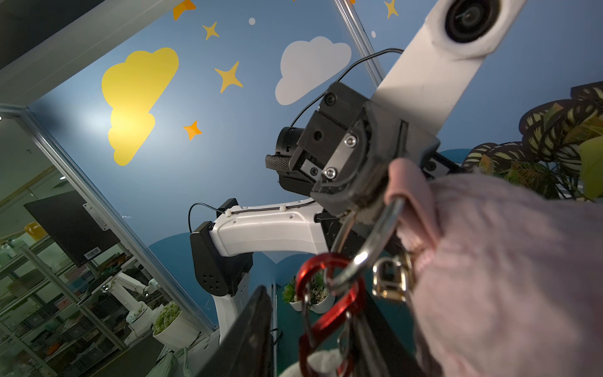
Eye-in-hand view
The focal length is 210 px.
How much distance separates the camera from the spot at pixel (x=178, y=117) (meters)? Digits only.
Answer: 0.740
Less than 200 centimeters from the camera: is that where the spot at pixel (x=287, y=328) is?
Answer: Yes
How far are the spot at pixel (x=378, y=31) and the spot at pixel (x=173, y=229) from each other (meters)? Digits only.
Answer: 0.971
